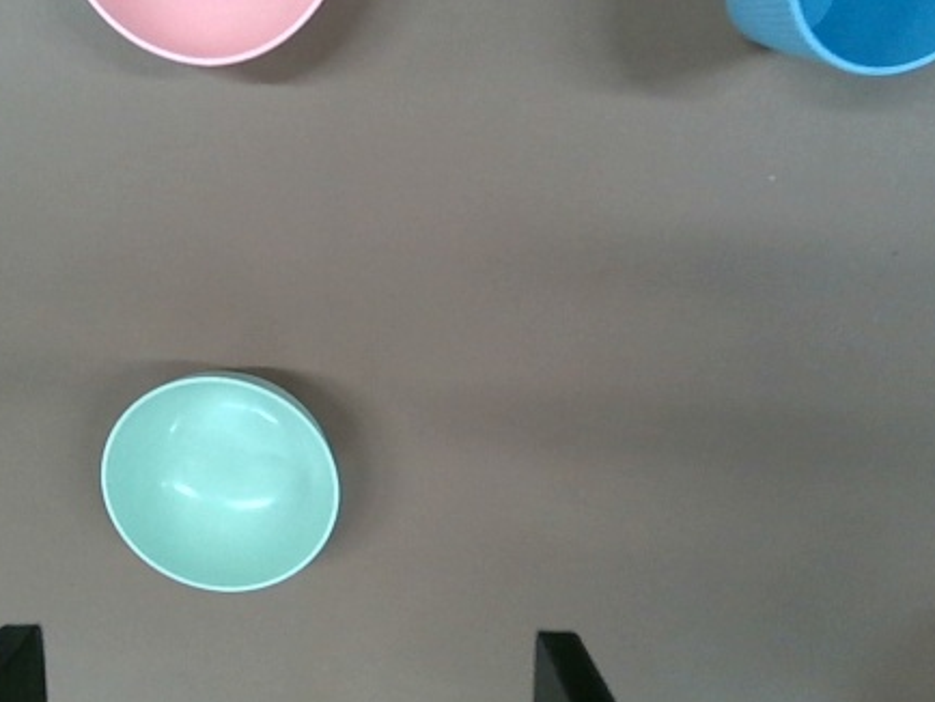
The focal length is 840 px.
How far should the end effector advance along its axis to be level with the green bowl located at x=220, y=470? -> I'd say 34.9 centimeters.
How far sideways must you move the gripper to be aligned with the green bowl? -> Around 6.7 centimeters left.
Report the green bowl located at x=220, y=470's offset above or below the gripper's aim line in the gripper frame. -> You'd move 5.8 centimeters down.
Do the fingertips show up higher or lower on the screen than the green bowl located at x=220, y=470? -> The fingertips are lower in the picture.
